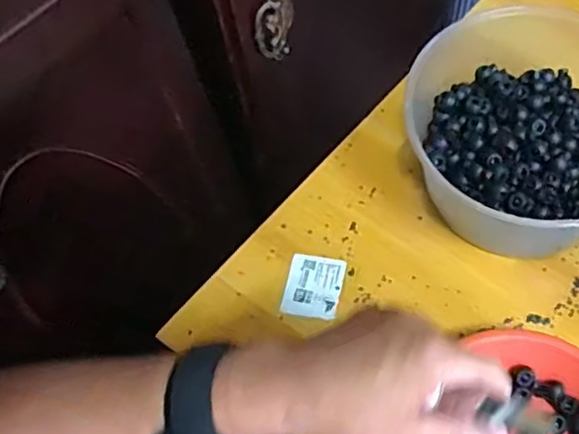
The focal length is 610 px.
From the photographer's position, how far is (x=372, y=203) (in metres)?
0.58

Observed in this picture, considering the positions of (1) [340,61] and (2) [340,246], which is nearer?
(2) [340,246]

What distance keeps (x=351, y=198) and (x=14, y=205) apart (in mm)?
289

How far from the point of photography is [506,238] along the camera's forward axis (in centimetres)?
53.6

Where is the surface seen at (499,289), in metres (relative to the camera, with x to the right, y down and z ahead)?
(0.190, 0.065, 0.519)

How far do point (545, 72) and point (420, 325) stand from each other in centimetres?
34.3

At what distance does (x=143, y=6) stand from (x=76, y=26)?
0.212 ft

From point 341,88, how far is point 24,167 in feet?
1.27

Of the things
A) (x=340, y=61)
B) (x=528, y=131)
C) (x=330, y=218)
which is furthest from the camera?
(x=340, y=61)

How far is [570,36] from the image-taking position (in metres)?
0.56

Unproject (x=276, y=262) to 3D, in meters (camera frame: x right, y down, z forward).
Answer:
(-0.008, 0.044, 0.565)

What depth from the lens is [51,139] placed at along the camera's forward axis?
573 millimetres

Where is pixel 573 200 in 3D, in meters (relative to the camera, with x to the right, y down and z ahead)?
(0.259, -0.016, 0.522)

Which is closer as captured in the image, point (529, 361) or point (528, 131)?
point (529, 361)

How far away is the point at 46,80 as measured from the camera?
21.33 inches

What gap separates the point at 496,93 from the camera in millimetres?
560

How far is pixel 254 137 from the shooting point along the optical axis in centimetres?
71.9

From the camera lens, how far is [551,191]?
519 mm

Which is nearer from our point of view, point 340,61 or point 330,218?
point 330,218

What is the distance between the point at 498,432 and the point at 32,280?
45.5 cm

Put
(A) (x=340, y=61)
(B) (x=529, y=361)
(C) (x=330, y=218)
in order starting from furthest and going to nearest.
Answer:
(A) (x=340, y=61), (C) (x=330, y=218), (B) (x=529, y=361)

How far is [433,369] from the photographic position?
0.32 meters

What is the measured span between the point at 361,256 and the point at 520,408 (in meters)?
0.20
